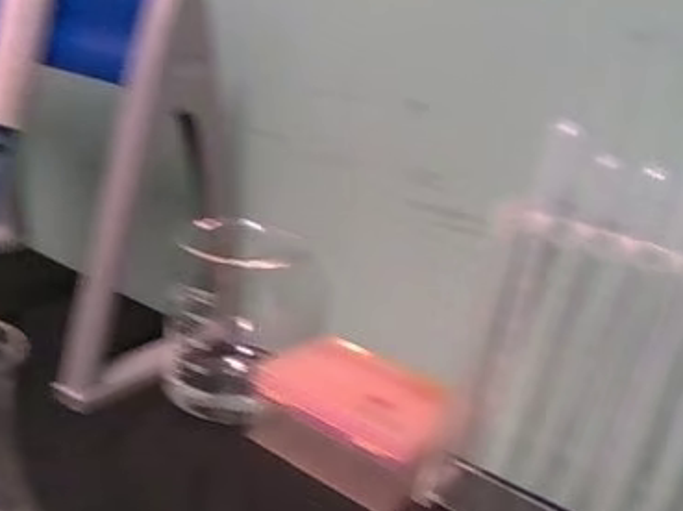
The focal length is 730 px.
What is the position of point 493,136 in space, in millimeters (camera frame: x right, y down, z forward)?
(89, -69, 445)

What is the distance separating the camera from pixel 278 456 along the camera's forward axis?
455 mm

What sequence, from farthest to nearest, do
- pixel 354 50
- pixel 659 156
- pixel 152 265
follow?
1. pixel 152 265
2. pixel 354 50
3. pixel 659 156

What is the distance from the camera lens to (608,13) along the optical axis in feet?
1.312

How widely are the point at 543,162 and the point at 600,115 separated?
0.127ft

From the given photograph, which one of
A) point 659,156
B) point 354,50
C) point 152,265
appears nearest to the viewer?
point 659,156

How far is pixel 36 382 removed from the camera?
48.6cm

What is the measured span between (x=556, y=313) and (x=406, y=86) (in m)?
0.167

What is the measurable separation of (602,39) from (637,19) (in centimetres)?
1.9

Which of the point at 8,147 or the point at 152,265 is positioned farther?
the point at 152,265

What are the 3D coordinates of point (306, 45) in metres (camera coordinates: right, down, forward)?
(-0.025, -0.141, 0.505)

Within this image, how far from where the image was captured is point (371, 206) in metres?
0.500

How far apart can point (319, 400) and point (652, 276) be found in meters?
0.197

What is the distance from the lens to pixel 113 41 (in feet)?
1.519

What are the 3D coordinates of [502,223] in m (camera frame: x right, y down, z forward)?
(0.096, -0.019, 0.452)

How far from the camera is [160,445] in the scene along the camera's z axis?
1.451 feet

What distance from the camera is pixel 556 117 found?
0.424m

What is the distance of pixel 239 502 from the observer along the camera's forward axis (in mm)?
406

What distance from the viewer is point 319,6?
0.495m

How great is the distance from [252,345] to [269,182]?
0.135 meters

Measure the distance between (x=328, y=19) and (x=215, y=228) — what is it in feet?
0.520

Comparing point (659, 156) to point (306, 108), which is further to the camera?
point (306, 108)

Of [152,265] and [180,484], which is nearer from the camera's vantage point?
[180,484]
